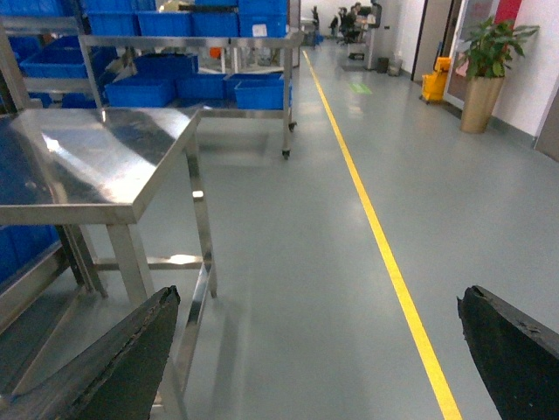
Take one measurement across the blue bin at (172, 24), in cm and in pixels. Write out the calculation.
True size: about 35.5 cm
Edge pixels: (139, 24), (191, 24)
Size in the image = 191 - 139 = 52 px
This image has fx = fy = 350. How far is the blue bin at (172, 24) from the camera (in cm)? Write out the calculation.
Distance = focal length * true size / size in the image = 350 * 35.5 / 52 = 238.9 cm
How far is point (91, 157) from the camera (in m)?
0.76
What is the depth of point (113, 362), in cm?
6.9
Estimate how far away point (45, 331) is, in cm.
121.6
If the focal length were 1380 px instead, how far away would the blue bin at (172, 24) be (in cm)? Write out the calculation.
Distance = focal length * true size / size in the image = 1380 * 35.5 / 52 = 942.1 cm
